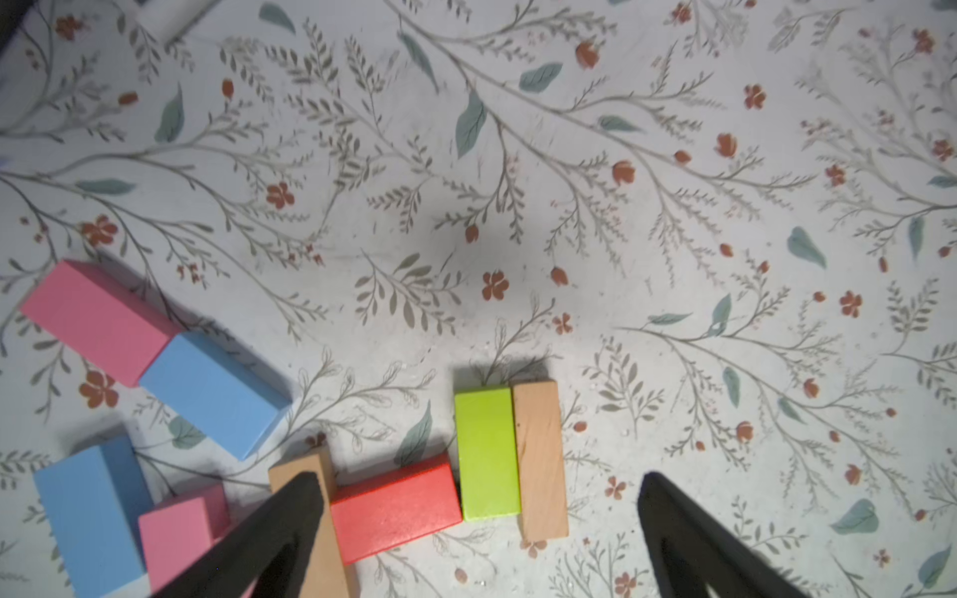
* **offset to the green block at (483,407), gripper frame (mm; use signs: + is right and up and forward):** (3, -39, 70)
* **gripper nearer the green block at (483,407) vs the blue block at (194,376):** green block
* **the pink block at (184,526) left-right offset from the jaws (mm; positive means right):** -136
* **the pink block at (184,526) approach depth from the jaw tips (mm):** 32
